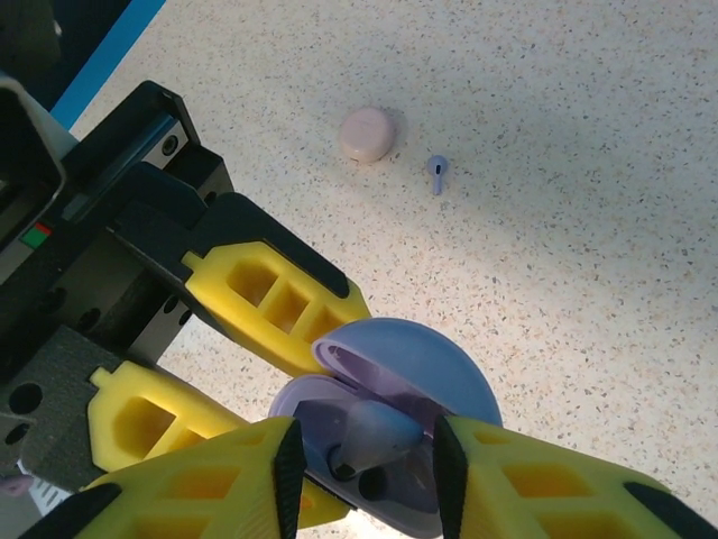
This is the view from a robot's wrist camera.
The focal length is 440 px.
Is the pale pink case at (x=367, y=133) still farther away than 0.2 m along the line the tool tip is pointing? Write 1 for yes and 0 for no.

1

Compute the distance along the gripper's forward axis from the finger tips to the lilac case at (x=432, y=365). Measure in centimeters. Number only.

0.7

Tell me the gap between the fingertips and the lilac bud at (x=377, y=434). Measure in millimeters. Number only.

3

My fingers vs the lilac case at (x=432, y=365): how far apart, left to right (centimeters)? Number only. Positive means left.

-1.4

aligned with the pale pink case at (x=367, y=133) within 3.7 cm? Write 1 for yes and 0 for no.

1

